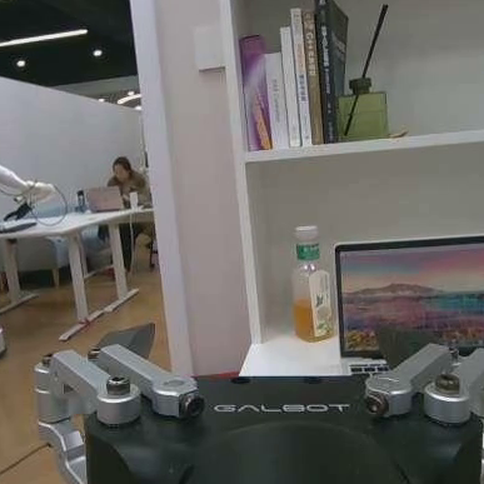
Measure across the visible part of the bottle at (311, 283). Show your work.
True size ≈ 20.4 cm
Endpoints: (308, 226), (314, 341)
Size in the image = sqrt((314 - 308)^2 + (341 - 226)^2) = 115 px
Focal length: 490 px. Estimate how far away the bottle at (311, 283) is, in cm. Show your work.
Distance from the camera = focal length * true size / size in the image = 490 * 20.4 / 115 = 86.9 cm
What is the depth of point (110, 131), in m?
6.275
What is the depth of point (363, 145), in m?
0.804
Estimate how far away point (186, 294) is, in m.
1.161
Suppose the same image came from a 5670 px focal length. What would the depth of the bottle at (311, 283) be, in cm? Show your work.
Distance from the camera = focal length * true size / size in the image = 5670 * 20.4 / 115 = 1005.8 cm
